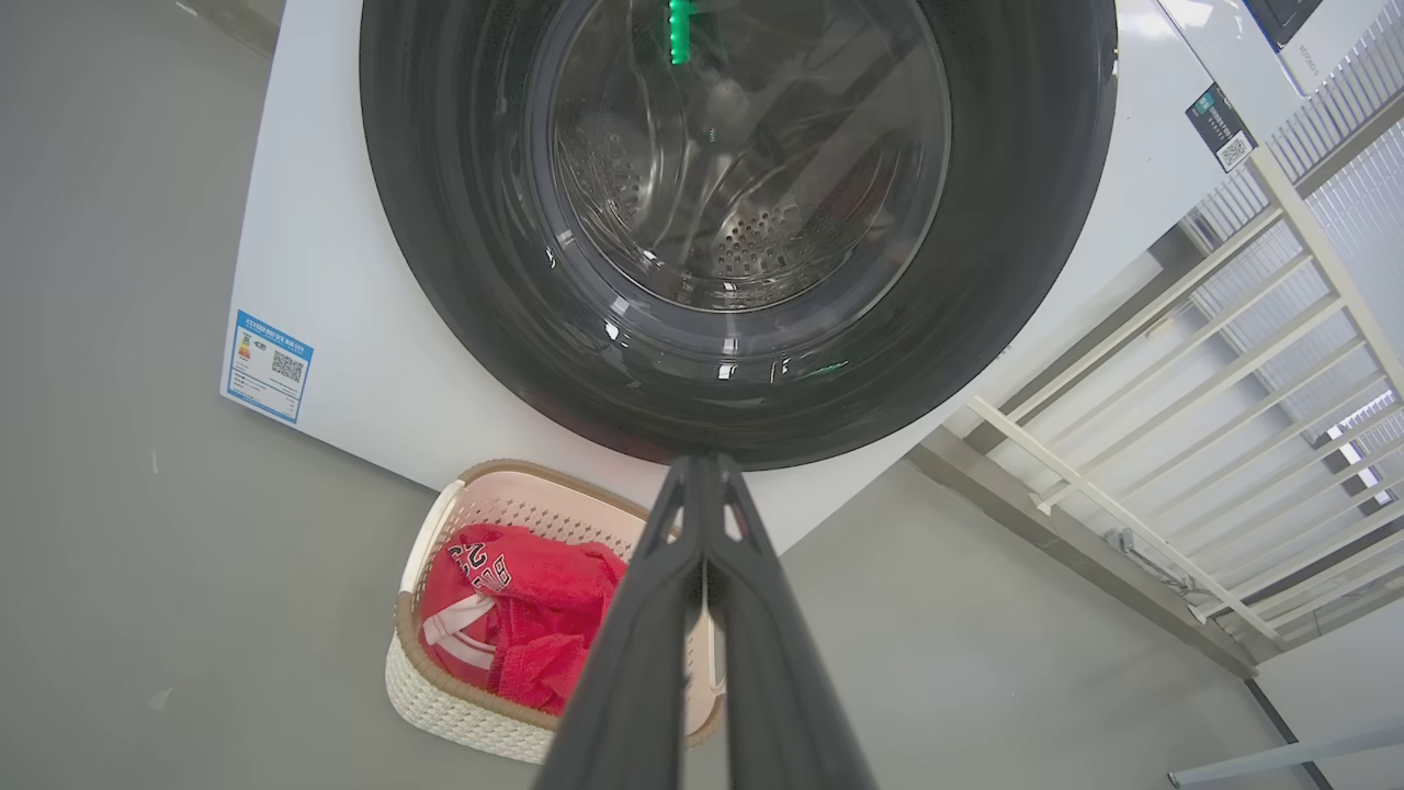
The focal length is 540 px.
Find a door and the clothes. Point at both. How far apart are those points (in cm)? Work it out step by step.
Door: at (461, 221), depth: about 38.0 cm
Clothes: at (514, 602), depth: about 47.9 cm
Gap in the image plane: about 30.9 cm
Depth gap = 47.9 - 38.0 = 9.9 cm
Total distance = sqrt(gap in the image plane^2 + depth gap^2) = sqrt(30.9^2 + 9.9^2) = 32.4 cm
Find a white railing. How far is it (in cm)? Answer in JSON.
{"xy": [1207, 362], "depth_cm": 154.3}
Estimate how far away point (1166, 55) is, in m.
0.338
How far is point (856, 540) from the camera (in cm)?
112.5
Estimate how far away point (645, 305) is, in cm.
47.9
